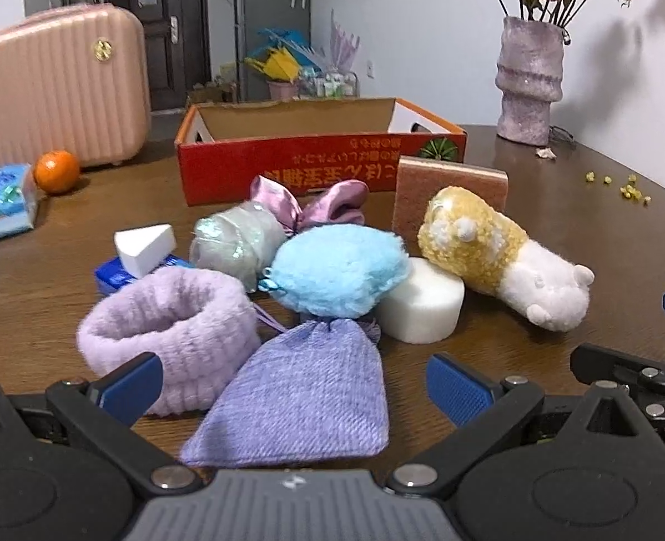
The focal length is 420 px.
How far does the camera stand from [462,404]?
0.390ft

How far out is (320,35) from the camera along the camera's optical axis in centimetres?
257.7

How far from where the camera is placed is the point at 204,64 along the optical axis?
4230 millimetres

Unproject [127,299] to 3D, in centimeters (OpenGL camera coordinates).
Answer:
(-11.3, -1.7, -21.0)

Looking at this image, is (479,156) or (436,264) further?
(479,156)

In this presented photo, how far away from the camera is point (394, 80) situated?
1.701 metres

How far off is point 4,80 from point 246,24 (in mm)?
2720

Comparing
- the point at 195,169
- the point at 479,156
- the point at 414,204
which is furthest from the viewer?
the point at 479,156

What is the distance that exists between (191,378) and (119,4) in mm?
5022

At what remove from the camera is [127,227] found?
0.390 meters

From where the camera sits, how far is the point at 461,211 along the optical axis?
9.89 inches

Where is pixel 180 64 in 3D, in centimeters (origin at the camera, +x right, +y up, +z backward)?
(-172.4, 238.2, -413.5)

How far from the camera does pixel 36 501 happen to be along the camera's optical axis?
4.3 centimetres

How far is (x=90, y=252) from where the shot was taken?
0.346 m

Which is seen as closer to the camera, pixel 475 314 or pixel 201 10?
pixel 475 314

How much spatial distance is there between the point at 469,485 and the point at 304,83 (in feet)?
7.803

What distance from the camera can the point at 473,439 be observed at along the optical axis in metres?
0.074

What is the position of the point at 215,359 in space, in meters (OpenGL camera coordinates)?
(-0.059, -0.045, -0.200)

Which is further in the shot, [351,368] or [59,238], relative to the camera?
[59,238]

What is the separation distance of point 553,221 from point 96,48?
62.6 cm

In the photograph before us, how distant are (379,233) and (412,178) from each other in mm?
110

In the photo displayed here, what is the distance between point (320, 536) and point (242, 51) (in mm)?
3257

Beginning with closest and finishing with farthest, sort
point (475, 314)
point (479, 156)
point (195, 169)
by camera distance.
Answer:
point (475, 314) < point (195, 169) < point (479, 156)
